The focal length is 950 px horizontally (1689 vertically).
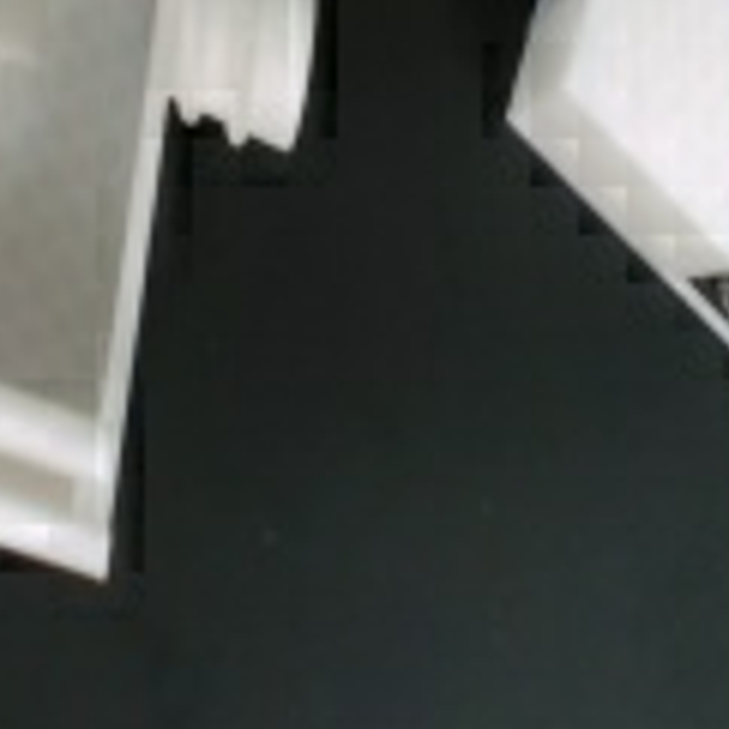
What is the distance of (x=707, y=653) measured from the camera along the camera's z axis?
252 mm

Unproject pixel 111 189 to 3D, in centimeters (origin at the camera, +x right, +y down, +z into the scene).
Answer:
(-5.5, -2.1, 20.6)

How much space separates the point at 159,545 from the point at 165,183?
46mm

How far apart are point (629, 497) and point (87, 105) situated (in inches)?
5.65

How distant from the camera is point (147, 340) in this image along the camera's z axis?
0.213 meters

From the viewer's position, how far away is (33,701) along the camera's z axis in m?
0.206

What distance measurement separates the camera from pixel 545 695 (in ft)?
0.785

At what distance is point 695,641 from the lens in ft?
0.823

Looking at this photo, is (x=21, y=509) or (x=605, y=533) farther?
(x=605, y=533)

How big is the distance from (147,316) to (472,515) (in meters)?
0.083

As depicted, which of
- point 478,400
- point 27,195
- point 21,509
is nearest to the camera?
point 21,509

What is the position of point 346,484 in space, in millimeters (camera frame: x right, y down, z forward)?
(-4, 16, 225)

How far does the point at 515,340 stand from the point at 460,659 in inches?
1.82

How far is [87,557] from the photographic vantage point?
0.505ft

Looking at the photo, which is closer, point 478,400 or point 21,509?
point 21,509

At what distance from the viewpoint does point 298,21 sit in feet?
0.594

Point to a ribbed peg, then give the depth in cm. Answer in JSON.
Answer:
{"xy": [250, 39], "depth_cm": 17.9}

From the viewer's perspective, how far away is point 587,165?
0.226 m
